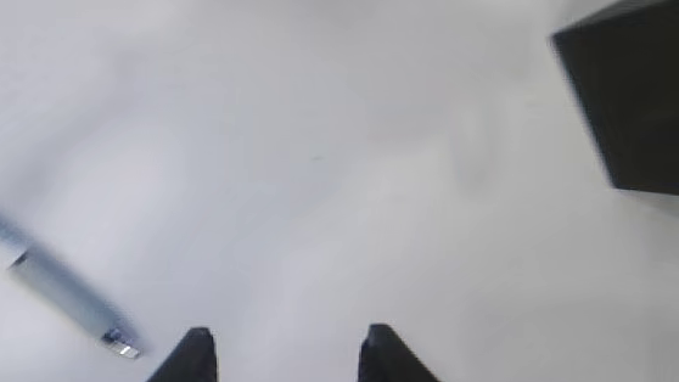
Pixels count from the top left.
How far should the end effector advance along its axis to be level with the black pen holder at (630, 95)?
113 mm
Right or left: which way to slide the gripper toward the black pen holder?
Right
The black pen holder relative to the end effector axis, up/down, as seen from the wrist camera?
Up: 24 mm
